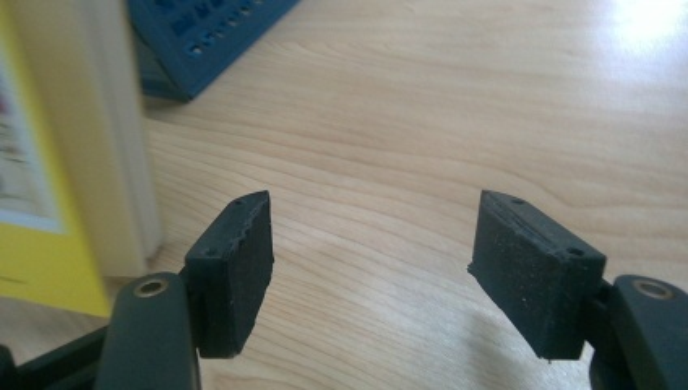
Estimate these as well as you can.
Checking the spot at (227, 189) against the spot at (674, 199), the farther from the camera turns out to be the spot at (227, 189).
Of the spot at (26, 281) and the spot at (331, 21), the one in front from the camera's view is the spot at (26, 281).
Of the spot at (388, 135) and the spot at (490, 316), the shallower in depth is the spot at (490, 316).
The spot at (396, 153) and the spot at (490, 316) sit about 9.5 centimetres from each other.
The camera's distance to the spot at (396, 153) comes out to 19.0 centimetres.
